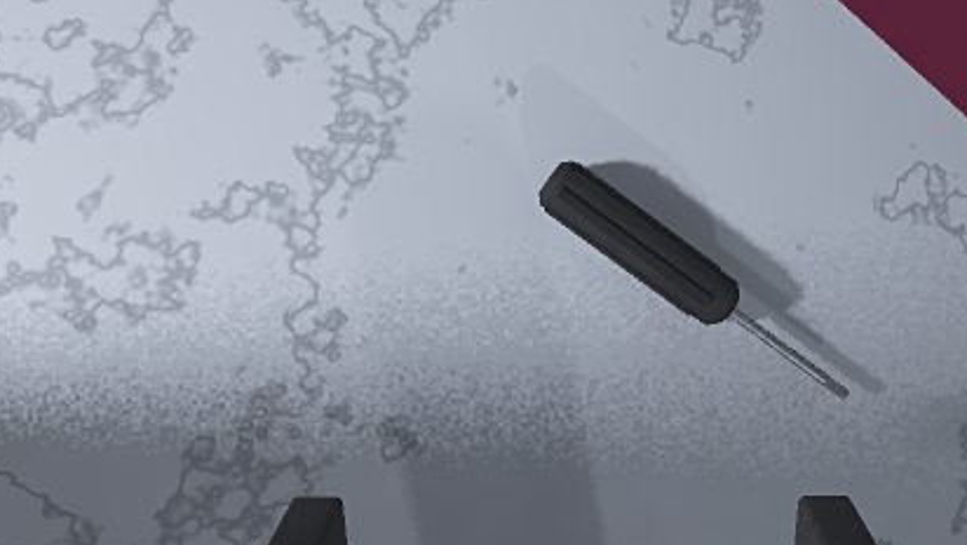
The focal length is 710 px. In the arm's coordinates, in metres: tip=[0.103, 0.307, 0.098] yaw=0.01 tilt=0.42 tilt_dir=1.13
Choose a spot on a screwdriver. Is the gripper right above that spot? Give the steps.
Screwdriver: pixel (656, 257)
Where the gripper would land: (505, 416)
Offset right in the picture ≈ 0.049 m
Offset up in the picture ≈ 0.054 m
Picture right, in the arm's axes = (cos(yaw), sin(yaw)) = (cos(0.01), sin(0.01)) = (1.000, 0.010)
Picture up, in the arm's axes = (-sin(yaw), cos(yaw)) = (-0.010, 1.000)
Move = offset right · picture right + offset up · picture up = 0.049 · (1.000, 0.010) + 0.054 · (-0.010, 1.000) = (0.048, 0.054) m
Target = tip + move = (0.103, 0.307) + (0.048, 0.054) = (0.151, 0.361) m
Distance to move = √(0.048² + 0.054²) = 0.072 m
Lined up (within 0.02 m)? 0.072 ≥ 0.02, so no
